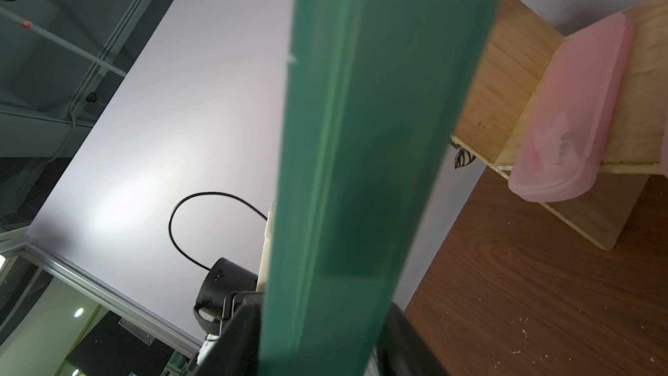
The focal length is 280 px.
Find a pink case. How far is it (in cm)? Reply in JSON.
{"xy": [556, 166], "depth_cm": 26.0}
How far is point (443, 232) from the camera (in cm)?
76.5
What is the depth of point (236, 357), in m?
0.073
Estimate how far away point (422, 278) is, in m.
0.777
